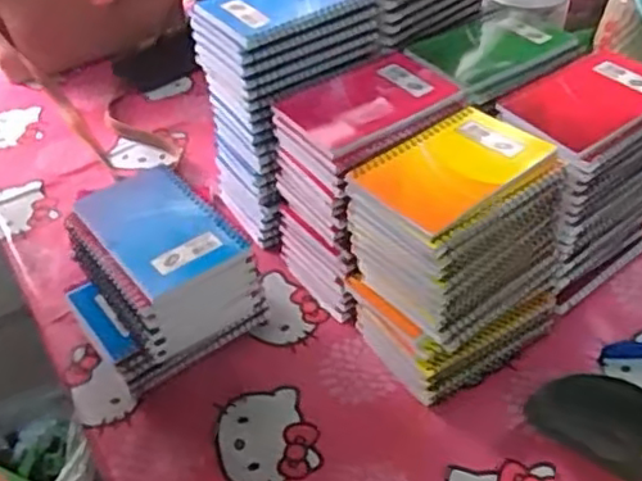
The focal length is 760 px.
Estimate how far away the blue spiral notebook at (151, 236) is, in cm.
58.0
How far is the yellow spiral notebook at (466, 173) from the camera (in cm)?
53.7
